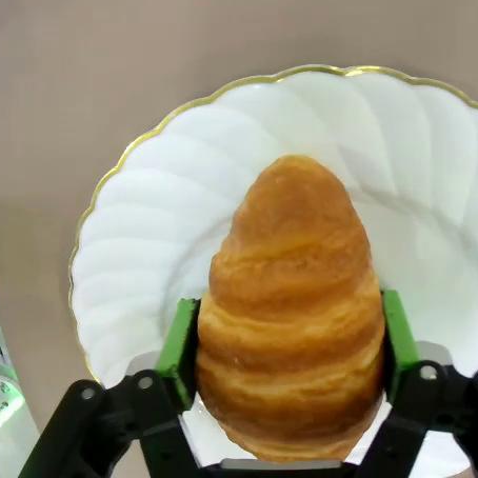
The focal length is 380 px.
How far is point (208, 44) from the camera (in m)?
0.112
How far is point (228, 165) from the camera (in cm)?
11.5
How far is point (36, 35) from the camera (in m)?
0.116
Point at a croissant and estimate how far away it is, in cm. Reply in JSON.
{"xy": [293, 310], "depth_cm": 10.0}
